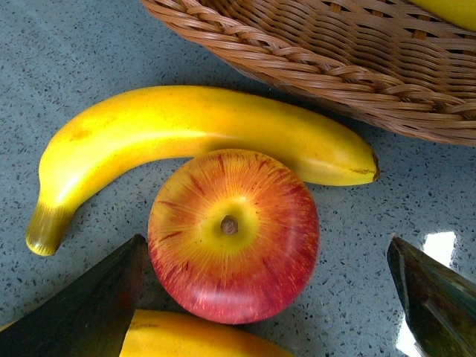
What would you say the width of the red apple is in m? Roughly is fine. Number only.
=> 0.07
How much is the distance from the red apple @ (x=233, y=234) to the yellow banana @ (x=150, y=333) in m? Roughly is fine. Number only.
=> 0.06
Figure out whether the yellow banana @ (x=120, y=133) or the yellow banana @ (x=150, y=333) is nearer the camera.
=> yellow banana @ (x=150, y=333)
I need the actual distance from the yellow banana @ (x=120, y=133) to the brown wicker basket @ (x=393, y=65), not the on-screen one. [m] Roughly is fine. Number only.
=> 0.18
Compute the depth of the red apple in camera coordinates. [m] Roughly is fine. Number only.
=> 0.11
